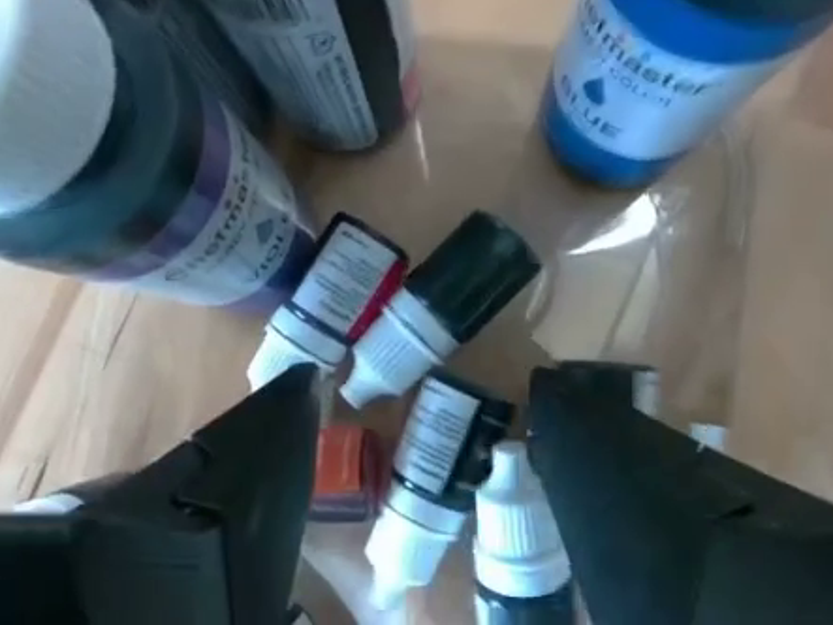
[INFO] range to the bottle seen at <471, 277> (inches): 5
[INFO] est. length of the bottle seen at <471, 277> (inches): 2
